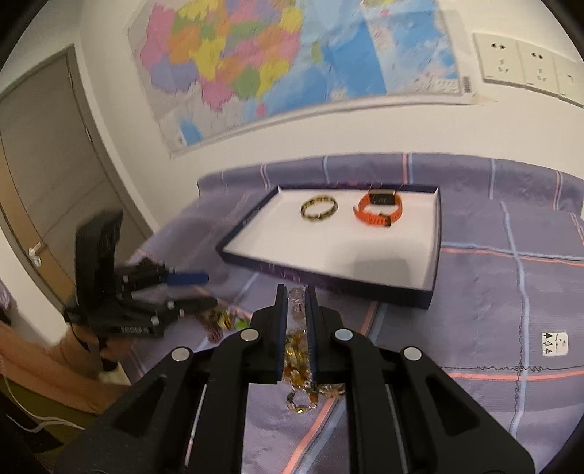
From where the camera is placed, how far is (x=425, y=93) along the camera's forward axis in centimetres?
27.0

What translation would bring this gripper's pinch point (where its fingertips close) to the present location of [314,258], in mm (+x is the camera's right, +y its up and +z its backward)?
(25, 6, -162)

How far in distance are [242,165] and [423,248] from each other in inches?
20.59

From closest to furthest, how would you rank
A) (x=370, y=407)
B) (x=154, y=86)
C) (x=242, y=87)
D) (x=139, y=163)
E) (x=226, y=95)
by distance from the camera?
(x=370, y=407) < (x=242, y=87) < (x=226, y=95) < (x=154, y=86) < (x=139, y=163)

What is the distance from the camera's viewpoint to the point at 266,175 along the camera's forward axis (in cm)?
54.1

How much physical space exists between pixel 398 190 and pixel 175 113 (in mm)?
706

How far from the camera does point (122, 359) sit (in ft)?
0.75

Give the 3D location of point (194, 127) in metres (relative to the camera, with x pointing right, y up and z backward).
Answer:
(-0.312, 0.338, -0.593)

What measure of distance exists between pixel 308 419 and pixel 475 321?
17.3 centimetres

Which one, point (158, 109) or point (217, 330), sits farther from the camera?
point (158, 109)

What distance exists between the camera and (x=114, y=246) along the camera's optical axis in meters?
0.19

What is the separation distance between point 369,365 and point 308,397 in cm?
14.0

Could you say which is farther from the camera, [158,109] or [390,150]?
[158,109]

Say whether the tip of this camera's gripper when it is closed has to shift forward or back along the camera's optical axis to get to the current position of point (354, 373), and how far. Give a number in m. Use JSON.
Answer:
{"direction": "back", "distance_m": 0.074}

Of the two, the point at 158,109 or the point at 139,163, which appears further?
the point at 139,163

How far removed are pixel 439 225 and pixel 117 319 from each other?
350 millimetres

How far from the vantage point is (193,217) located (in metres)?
0.53

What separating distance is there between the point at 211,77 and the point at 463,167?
1.954 ft

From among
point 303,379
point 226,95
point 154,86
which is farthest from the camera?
point 154,86

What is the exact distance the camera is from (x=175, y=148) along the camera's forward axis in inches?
28.21

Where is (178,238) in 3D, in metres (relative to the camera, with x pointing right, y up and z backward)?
(-0.267, -0.008, -0.469)

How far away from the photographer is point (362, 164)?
0.40 m

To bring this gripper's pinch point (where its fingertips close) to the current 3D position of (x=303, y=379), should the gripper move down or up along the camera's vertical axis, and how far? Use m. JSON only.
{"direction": "down", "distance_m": 0.085}

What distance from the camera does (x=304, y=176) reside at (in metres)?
0.49

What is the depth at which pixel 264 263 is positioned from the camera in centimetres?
27.6

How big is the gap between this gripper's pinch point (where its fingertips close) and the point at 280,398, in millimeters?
114

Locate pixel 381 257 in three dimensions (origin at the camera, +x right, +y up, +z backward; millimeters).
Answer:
(105, -27, -253)
